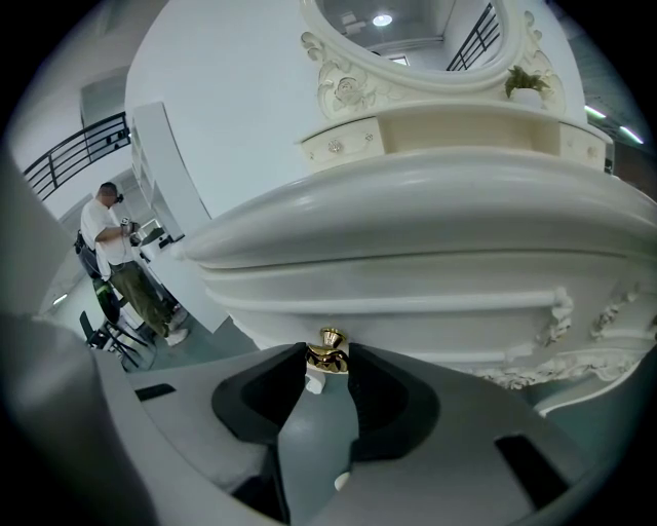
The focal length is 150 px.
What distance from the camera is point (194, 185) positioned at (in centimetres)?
89.1

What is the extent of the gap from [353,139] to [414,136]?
13.1cm

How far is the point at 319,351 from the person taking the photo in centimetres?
10.0

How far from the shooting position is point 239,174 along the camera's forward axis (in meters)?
0.634

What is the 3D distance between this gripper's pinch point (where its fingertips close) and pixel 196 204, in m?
1.408

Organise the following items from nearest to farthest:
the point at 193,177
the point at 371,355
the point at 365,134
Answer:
the point at 371,355, the point at 365,134, the point at 193,177

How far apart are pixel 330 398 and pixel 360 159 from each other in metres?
0.821

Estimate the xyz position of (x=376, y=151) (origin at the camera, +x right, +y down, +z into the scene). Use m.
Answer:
(0.091, -0.213, 0.242)

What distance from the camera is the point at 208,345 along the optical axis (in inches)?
38.36

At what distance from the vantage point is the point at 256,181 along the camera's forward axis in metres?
0.619

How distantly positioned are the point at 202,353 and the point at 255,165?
135.2 cm

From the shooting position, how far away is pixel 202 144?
600 millimetres

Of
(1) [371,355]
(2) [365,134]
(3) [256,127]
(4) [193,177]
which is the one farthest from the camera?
(4) [193,177]

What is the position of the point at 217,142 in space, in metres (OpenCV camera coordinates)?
(-0.556, -0.623, 0.556)

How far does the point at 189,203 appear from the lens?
2.928ft

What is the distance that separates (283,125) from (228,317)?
1.422m

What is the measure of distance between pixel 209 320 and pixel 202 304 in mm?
146

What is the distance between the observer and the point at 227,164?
62.7cm

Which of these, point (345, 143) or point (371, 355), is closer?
point (371, 355)

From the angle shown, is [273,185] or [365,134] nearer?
[365,134]

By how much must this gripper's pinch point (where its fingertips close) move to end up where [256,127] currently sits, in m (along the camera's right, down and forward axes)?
(-0.266, -0.583, 0.339)

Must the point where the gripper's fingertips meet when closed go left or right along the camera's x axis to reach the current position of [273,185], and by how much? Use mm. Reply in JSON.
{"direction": "left", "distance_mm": 221}

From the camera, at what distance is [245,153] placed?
0.542m

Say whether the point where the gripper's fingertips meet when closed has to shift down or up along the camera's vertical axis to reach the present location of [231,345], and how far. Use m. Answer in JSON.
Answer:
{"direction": "down", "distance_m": 0.522}

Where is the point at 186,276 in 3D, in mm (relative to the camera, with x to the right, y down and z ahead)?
(-1049, 83, 913)

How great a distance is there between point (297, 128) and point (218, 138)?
50.1 centimetres
